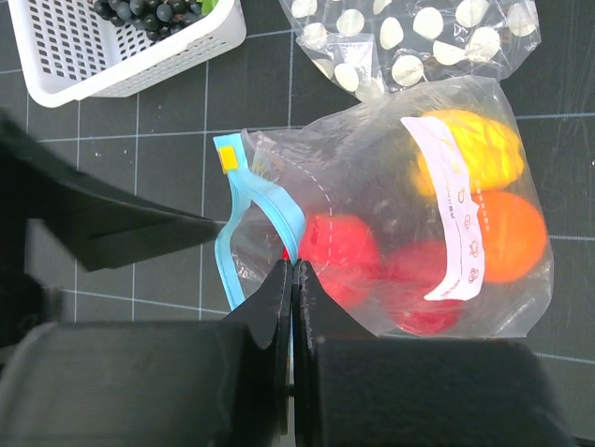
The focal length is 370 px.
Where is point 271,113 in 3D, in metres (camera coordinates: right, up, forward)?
(-0.030, 0.124, 0.415)

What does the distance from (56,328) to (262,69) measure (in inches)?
16.78

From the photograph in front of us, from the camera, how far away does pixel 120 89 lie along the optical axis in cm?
43.3

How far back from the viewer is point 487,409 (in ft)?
0.10

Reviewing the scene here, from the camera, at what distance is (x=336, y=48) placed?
37.8 centimetres

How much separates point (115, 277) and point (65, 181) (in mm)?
374

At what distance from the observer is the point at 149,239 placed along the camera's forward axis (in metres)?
0.20

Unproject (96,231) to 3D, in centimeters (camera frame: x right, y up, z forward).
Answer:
(-10.2, -0.4, 18.6)

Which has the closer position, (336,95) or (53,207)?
(53,207)

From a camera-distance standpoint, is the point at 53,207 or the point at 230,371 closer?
the point at 230,371

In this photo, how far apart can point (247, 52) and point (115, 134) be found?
0.698 ft

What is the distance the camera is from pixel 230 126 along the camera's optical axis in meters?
0.43

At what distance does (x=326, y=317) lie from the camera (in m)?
0.09

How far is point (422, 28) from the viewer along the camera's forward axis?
1.135 feet

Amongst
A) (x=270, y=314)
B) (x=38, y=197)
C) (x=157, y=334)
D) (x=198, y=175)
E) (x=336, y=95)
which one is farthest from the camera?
(x=198, y=175)

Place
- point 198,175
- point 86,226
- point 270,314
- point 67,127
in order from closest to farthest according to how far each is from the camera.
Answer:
point 270,314 → point 86,226 → point 198,175 → point 67,127

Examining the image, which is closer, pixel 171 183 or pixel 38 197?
pixel 38 197

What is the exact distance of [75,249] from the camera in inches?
7.49

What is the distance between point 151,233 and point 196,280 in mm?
265

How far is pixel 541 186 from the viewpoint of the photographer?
330 mm

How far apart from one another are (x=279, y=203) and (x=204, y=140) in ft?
1.07

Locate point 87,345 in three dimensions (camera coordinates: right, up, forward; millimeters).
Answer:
(-19, -11, 33)

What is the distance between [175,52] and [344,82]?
0.538ft
